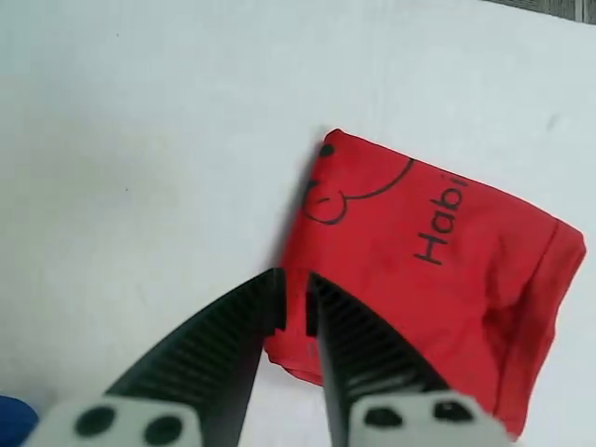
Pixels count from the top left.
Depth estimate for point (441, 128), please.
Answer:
277 mm
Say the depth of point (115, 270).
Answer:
244 mm
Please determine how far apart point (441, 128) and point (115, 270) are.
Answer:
221 mm
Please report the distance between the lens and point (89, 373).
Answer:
235 mm
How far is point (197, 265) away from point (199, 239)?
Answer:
16 mm
